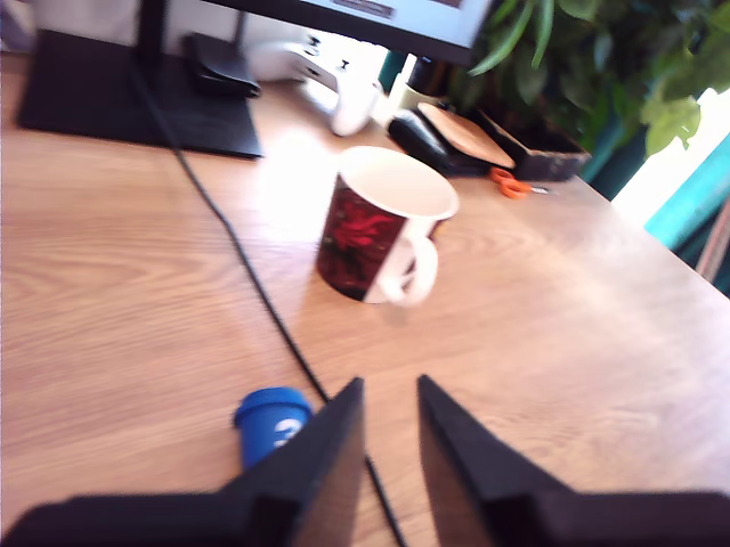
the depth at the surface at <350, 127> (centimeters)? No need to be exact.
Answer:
54 centimeters
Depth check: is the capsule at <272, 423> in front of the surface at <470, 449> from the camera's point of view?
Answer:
no
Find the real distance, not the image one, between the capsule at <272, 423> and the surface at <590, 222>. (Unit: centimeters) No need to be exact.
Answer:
50 centimeters
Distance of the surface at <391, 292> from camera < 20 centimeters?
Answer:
no
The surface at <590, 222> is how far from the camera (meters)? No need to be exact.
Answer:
0.61 meters
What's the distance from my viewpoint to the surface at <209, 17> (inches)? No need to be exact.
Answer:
21 inches
